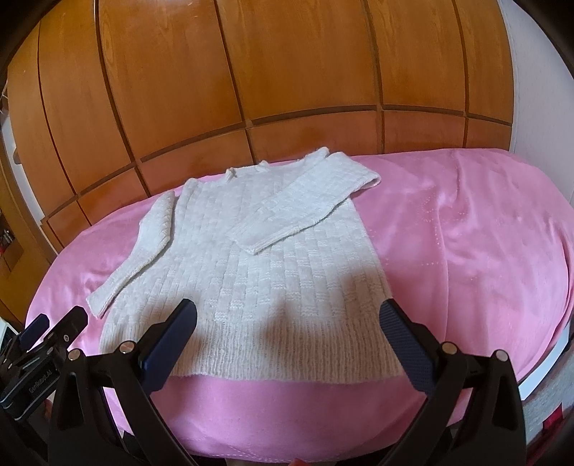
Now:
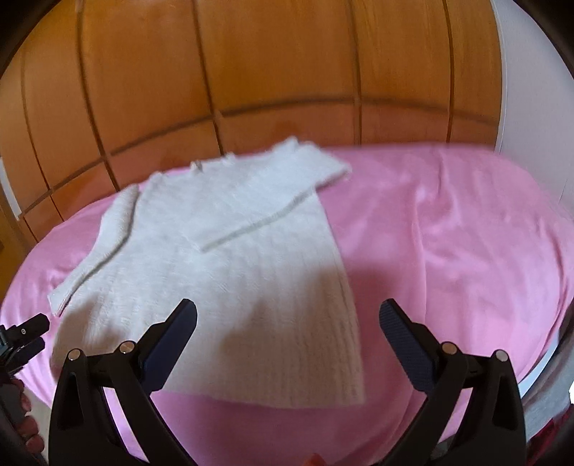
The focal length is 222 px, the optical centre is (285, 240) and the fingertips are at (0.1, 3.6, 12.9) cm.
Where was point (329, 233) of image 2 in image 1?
[366, 237]
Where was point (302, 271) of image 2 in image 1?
[347, 270]
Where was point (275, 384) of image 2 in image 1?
[332, 364]
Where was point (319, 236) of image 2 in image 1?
[357, 239]
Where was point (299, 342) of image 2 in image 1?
[350, 329]
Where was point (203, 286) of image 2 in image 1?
[260, 286]
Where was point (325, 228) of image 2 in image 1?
[362, 232]
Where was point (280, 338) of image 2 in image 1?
[333, 326]
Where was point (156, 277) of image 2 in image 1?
[211, 279]
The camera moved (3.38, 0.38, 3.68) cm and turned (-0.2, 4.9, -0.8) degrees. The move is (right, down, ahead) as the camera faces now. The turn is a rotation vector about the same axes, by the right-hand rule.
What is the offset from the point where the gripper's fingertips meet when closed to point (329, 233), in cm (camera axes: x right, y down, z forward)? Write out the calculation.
In image 1: (366, 237)
Lens distortion: too large to triangulate
Estimated depth: about 27.0 cm
Right of the camera: about 5.5 cm
Down from the camera: about -0.8 cm
From the fingertips = (right, down, depth) - fingertips = (5.5, -0.8, 27.0) - (0.1, 3.6, 12.9) = (5.4, -4.4, 14.1) cm
Is that point where the fingertips would close? no
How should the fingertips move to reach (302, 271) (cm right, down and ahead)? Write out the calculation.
In image 1: (347, 270)
Lens distortion: too large to triangulate
Estimated depth: about 22.9 cm
Right of the camera = (x - centre x) * depth / focal length = (302 - 285) * 22.9 / 222 = 1.8 cm
Down from the camera = (y - centre y) * depth / focal length = (271 - 240) * 22.9 / 222 = 3.2 cm
From the fingertips = (right, down, depth) - fingertips = (1.8, 3.2, 22.9) - (0.1, 3.6, 12.9) = (1.7, -0.4, 10.0) cm
Is that point where the fingertips would close? no
